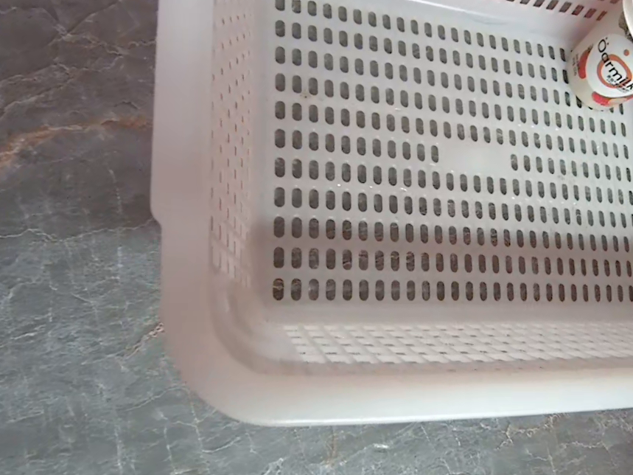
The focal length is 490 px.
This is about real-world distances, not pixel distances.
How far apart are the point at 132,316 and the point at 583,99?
314mm

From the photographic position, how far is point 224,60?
210 millimetres

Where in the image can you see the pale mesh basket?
(505, 398)

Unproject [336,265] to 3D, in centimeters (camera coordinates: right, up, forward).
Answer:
(1.2, -1.5, 27.6)

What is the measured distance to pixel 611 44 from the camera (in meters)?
0.293

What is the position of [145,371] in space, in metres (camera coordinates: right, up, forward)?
(-0.082, -0.062, 0.252)

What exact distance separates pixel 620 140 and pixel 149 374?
1.110 feet

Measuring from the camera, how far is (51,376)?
24.3 cm

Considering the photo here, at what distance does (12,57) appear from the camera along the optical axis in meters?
0.269

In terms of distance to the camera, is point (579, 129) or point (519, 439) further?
point (579, 129)

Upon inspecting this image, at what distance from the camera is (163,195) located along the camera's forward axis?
6.54 inches

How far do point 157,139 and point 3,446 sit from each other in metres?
0.160

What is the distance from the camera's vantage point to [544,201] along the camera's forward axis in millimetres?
314

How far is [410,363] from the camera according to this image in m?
0.194

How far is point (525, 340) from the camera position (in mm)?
247

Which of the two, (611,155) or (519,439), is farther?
(611,155)

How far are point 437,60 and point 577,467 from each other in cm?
25.5

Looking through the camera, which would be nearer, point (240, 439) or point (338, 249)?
point (240, 439)
